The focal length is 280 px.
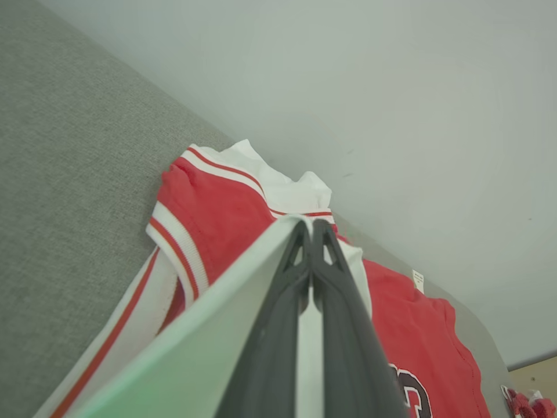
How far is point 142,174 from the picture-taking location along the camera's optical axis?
0.636 ft

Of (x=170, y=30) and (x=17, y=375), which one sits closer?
(x=17, y=375)

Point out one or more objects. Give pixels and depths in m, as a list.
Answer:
- pale wall (458, 116): 0.409 m

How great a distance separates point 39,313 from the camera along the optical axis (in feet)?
0.376

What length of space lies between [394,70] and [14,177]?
0.414 m

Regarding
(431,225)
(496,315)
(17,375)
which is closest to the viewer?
(17,375)

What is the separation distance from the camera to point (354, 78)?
0.389 m

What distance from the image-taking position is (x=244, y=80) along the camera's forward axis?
400 mm

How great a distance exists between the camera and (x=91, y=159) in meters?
0.174

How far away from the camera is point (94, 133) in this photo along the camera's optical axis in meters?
0.190

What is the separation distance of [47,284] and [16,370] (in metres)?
0.034

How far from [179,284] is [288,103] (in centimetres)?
33.0

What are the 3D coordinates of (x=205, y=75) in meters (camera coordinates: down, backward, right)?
(-0.183, -0.397, -0.098)

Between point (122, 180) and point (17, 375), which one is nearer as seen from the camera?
point (17, 375)

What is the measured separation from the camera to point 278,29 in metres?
0.360

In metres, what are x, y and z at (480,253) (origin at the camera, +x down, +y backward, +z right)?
(0.103, -0.588, 0.465)

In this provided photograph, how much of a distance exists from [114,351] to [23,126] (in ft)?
0.428

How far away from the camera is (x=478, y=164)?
454 mm
